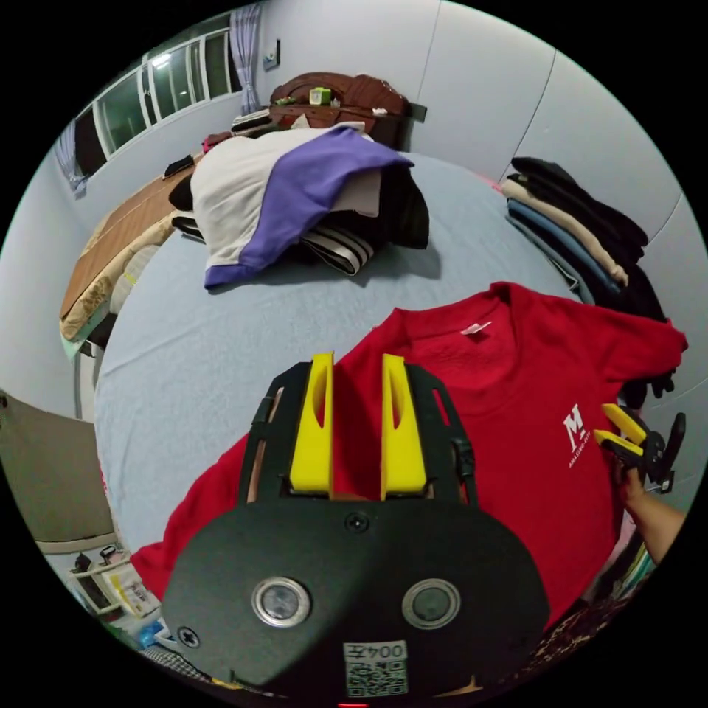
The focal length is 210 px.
Please report how much more distance separates the camera from pixel <324, 269> than from pixel <275, 355>. Answer in cm. 3.7 centimetres
How distant is pixel <537, 417> from pixel <259, 394> in cm? 30.6 centimetres
How far are pixel <404, 242> and pixel <411, 195> from each other in cm? 5.7 centimetres
Pixel <411, 195> — depth in cm? 18.3 centimetres
